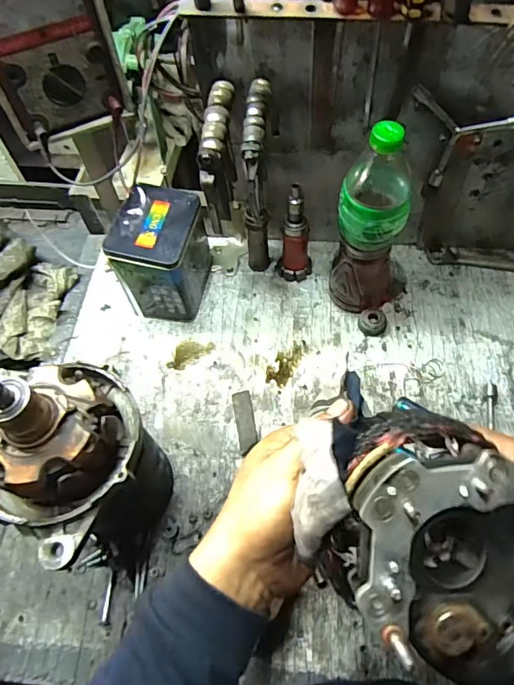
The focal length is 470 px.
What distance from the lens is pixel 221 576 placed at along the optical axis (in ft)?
0.935

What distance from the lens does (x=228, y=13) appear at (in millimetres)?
425

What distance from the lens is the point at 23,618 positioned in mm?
502

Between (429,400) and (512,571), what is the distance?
13.82 inches

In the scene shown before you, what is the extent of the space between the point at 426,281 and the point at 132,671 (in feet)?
1.921

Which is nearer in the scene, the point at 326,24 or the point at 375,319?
the point at 326,24

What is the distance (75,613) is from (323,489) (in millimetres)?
401

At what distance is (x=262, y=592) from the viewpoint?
29.5 centimetres

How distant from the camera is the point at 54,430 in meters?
0.373

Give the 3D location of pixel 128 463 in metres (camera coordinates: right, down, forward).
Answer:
(-0.105, 0.100, 0.395)

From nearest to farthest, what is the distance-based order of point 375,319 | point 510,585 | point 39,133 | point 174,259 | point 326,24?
point 510,585 → point 326,24 → point 39,133 → point 174,259 → point 375,319

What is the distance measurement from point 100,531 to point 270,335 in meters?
0.315

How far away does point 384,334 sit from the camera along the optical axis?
0.639 m

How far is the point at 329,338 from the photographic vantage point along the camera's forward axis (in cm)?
64.2

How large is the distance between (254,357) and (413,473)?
40.5 centimetres

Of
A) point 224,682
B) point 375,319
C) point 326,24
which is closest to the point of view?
point 224,682

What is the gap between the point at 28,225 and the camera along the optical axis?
0.837 meters

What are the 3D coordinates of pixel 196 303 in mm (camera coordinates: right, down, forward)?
(-84, -56, 673)

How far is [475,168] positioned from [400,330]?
22.7 centimetres

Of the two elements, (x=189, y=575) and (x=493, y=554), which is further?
(x=189, y=575)

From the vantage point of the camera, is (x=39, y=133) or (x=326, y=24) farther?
(x=39, y=133)

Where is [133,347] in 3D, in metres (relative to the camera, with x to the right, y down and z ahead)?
(-0.169, 0.007, 0.659)

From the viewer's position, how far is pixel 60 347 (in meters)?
0.669
